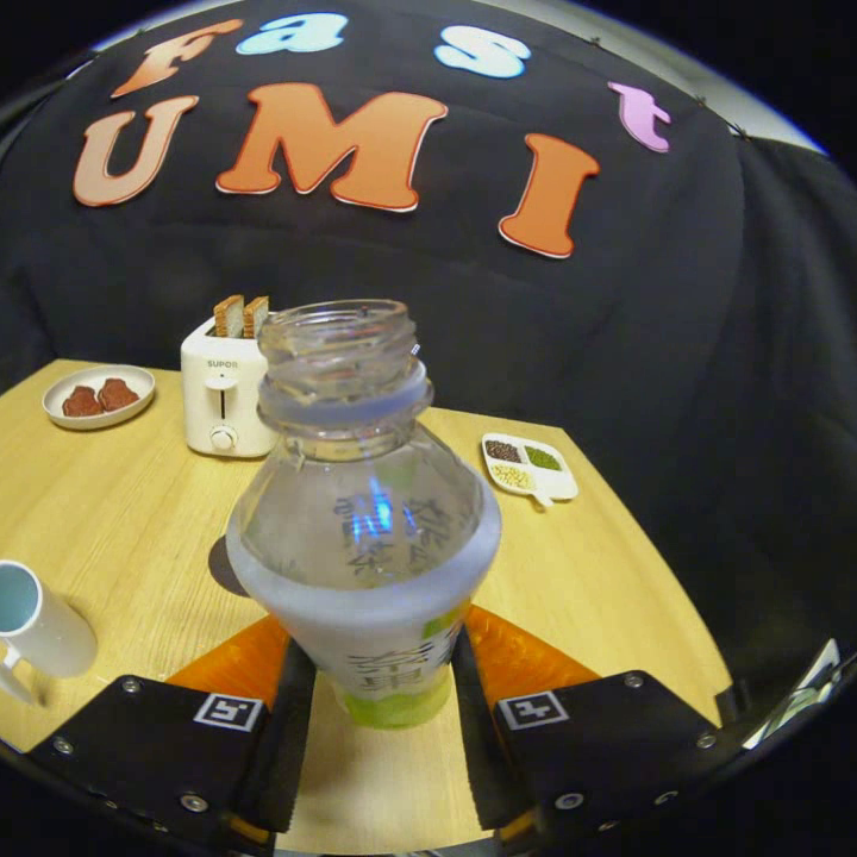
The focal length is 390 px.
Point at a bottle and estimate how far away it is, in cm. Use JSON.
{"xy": [366, 515], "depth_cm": 7.3}
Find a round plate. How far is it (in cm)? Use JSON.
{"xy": [138, 379], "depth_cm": 57.6}
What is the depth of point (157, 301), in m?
0.61
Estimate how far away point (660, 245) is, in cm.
52.1
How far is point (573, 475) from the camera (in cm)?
60.0
